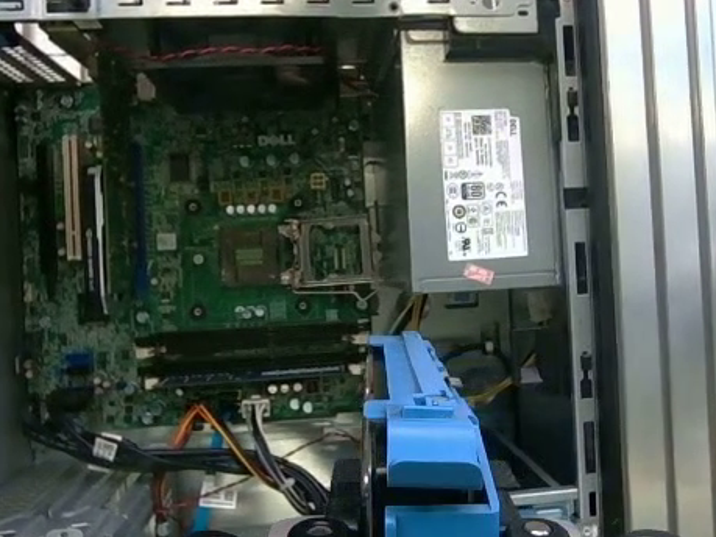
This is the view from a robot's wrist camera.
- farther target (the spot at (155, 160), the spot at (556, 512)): the spot at (155, 160)
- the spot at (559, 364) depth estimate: 32.2 centimetres
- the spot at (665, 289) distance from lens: 49.5 centimetres
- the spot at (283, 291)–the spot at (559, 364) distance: 20.8 centimetres
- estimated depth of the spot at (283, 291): 45.1 centimetres
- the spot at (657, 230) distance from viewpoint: 49.3 centimetres
